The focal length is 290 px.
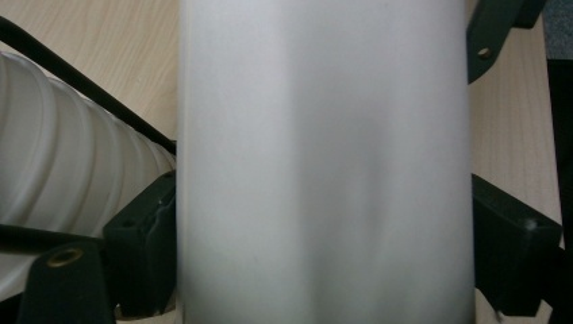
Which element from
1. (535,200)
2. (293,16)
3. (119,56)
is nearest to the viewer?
(293,16)

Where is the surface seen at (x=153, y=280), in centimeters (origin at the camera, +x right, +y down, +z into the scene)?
(-3.0, 2.6, 6.5)

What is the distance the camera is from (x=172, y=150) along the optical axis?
17.4 cm

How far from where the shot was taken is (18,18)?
0.299m

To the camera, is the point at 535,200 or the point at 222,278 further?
the point at 535,200

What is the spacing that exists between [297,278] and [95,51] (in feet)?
0.954

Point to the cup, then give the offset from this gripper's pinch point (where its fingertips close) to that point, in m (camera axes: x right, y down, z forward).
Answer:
[325, 162], offset (-0.002, -0.007, -0.058)

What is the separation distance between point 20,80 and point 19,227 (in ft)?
0.143

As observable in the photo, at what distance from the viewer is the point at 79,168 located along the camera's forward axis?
0.093m

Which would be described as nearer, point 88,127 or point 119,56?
point 88,127

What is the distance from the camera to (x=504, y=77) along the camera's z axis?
0.605ft

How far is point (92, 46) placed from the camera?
26.1 cm

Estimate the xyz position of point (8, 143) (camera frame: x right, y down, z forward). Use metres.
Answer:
(-0.071, -0.005, 0.074)

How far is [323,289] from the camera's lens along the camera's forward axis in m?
0.057

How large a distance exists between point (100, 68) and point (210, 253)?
0.256 metres

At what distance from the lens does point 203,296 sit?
0.063m

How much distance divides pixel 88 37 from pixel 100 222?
9.69 inches

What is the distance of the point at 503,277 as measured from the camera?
63 millimetres
